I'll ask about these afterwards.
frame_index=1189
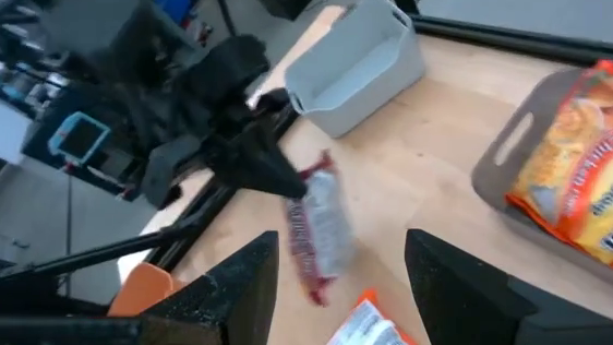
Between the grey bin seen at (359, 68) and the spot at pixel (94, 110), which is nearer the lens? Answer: the grey bin seen at (359, 68)
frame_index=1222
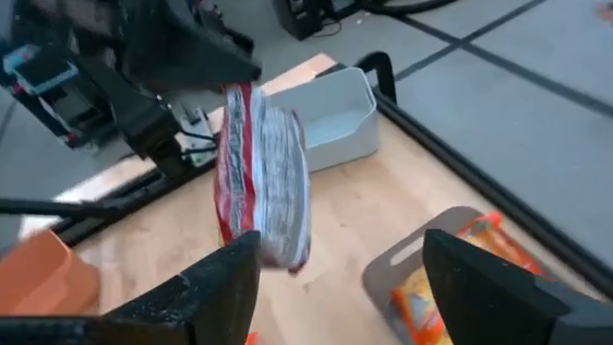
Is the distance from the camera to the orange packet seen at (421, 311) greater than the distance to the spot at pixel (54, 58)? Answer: no
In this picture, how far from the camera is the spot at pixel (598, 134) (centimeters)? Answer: 144 cm
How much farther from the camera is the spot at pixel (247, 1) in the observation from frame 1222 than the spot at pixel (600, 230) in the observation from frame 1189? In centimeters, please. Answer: 351 cm
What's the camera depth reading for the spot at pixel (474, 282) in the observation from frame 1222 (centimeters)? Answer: 8 cm
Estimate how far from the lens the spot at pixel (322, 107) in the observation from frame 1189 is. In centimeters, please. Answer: 61 cm
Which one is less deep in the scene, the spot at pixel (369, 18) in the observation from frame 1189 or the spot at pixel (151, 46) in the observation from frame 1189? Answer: the spot at pixel (151, 46) in the observation from frame 1189
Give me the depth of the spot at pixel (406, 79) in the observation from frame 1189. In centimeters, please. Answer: 51 cm
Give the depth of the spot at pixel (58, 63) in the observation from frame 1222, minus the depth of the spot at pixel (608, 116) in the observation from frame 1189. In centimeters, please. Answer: 187 cm
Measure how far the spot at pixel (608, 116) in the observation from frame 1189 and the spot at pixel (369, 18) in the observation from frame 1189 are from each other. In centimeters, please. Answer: 37 cm
